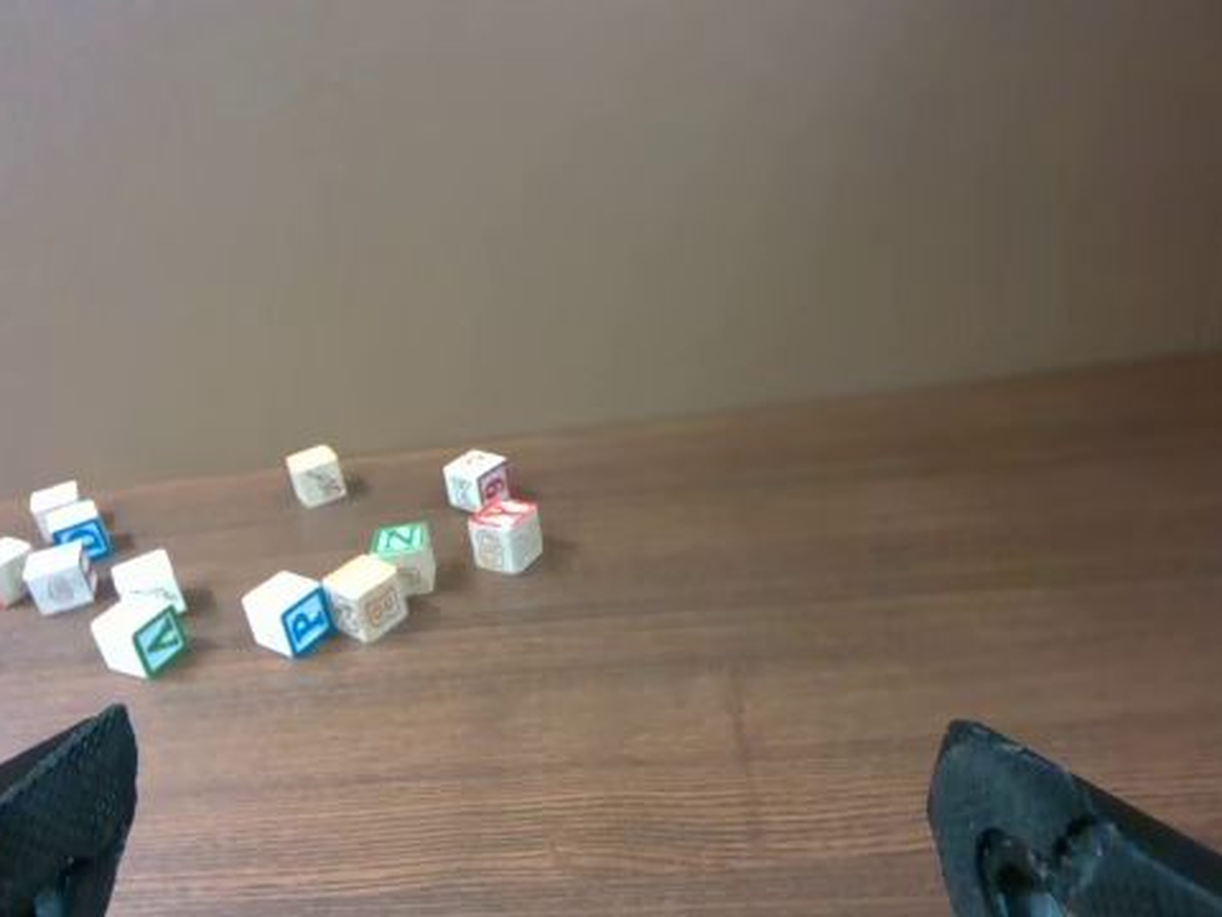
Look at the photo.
the pale wooden cube at (365, 584) est. width (m) ... 0.036
the green-faced cube at (403, 548) to the pale wooden cube at (365, 584) straight line (m) ... 0.034
camera range to the green-faced cube at (403, 548) (m) ... 0.453
